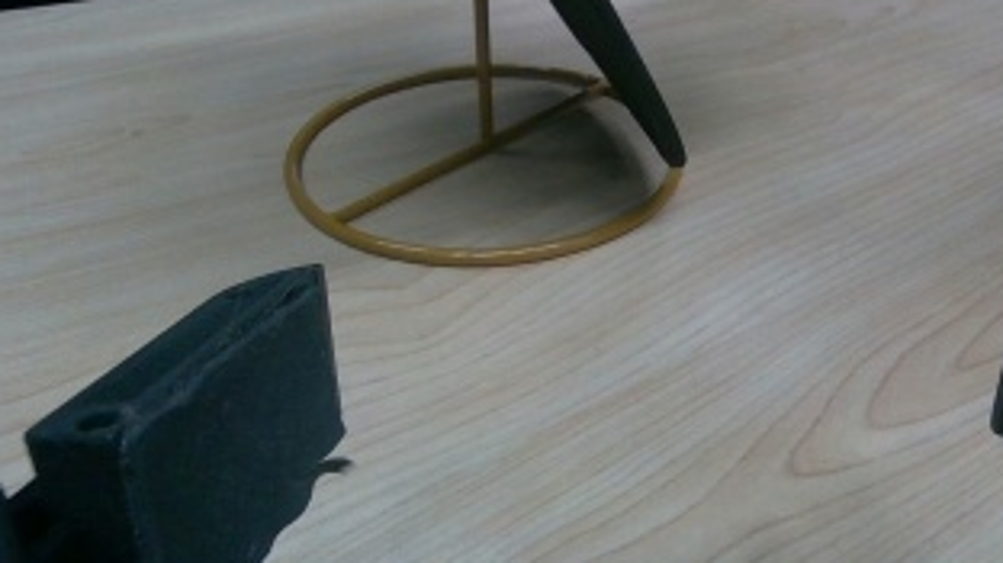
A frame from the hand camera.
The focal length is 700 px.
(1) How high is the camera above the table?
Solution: 0.144 metres
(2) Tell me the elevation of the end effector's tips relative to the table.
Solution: 0.067 metres
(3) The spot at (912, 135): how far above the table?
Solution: 0.000 metres
